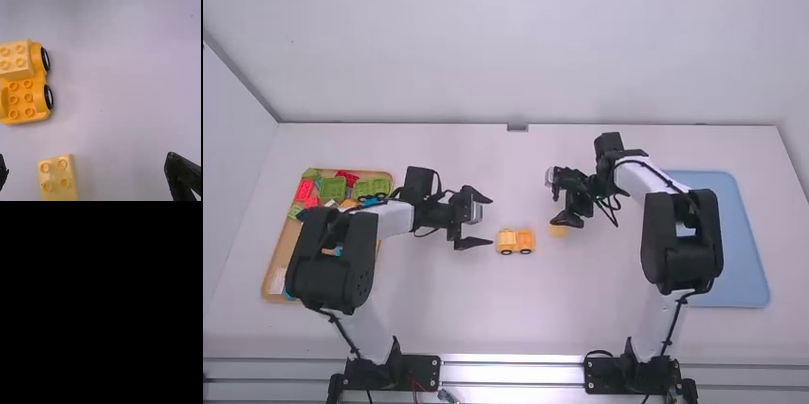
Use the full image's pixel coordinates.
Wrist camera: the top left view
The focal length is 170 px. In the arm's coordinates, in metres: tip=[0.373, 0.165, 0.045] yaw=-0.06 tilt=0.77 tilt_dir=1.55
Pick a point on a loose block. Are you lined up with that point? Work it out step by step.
Loose block: pixel (58, 180)
Going straight down, the gripper lands at: (88, 159)
Offset right in the image ≈ -0.028 m
Offset up in the image ≈ -0.018 m
Image right, in the arm's axes = (cos(yaw), sin(yaw)) = (cos(-0.06), sin(-0.06)) = (0.998, -0.060)
Image up, in the arm's axes = (-sin(yaw), cos(yaw)) = (0.060, 0.998)
Move = offset right × image right + offset up × image up = -0.028 × (0.998, -0.060) + (-0.018) × (0.060, 0.998) = (-0.029, -0.016) m
Target = tip + move = (0.373, 0.165) + (-0.029, -0.016) = (0.344, 0.149) m
Length of the move = √((-0.029)² + (-0.016)²) = 0.033 m
Lined up (within 0.02 m)? 0.033 ≥ 0.02, so no
